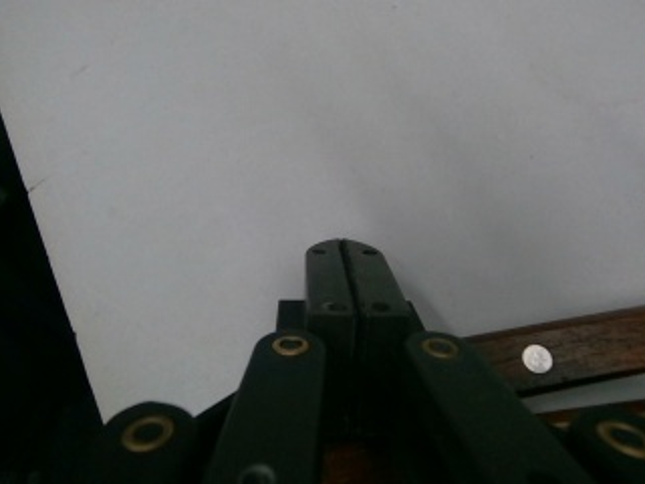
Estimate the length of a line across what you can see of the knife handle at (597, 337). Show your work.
Actual span ≈ 1.3 cm
Edge pixels: (593, 314), (605, 378)
Span in the image = sqrt((605 - 593)^2 + (378 - 314)^2) = 65 px
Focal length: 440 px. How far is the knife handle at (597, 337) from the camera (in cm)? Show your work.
Depth = focal length * actual span / span in the image = 440 * 1.3 / 65 = 8.8 cm
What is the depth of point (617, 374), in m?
0.088
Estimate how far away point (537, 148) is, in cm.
11.6
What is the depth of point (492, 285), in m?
0.106
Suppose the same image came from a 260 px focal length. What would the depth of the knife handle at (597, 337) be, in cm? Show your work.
Depth = focal length * actual span / span in the image = 260 * 1.3 / 65 = 5.2 cm
